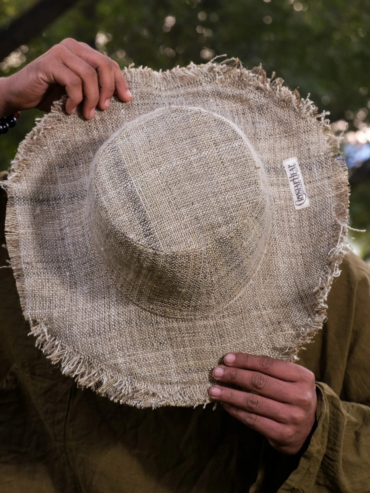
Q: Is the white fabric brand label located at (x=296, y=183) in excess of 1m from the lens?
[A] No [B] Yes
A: [A] No
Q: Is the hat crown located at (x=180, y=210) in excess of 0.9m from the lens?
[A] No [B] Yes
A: [A] No
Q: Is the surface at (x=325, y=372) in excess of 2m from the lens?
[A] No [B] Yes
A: [A] No
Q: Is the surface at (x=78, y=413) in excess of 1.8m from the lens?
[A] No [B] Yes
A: [A] No
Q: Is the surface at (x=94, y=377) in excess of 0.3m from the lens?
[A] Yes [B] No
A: [A] Yes
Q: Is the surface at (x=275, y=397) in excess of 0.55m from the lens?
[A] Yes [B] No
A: [A] Yes
